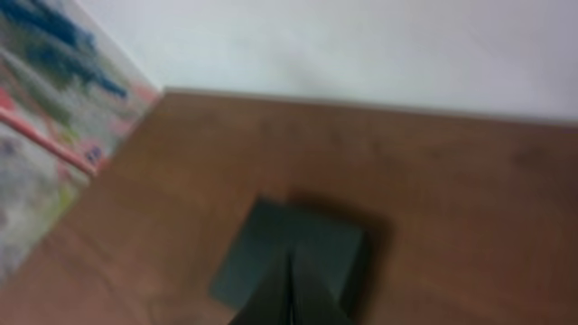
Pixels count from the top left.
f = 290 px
- Is the distance from the camera to the spot at (x=95, y=142) smaller than the distance from the camera to the spot at (x=327, y=77)? (Y/N)
- N
- Depth estimate for the spot at (x=267, y=160), please. I need it in centimeters. Tell me briefly.
- Close to 68.5 cm.
- What distance is the spot at (x=473, y=43) from the camera at in centimeters? Tell me briefly.
- About 46.7 cm from the camera.
- Give me the direct distance from the spot at (x=118, y=50) to the spot at (x=327, y=77). I need it in centimeters. Tell me briefly.
- Just about 88.9 cm.
- How far off is the spot at (x=272, y=163) from whoever took this picture in centimeters? Answer in a sentence.
- The spot at (x=272, y=163) sits about 67.4 cm away.
- what is distance of the spot at (x=118, y=50) to the camera
I need it in centimeters. Tell me briefly.
- 111.5 cm.
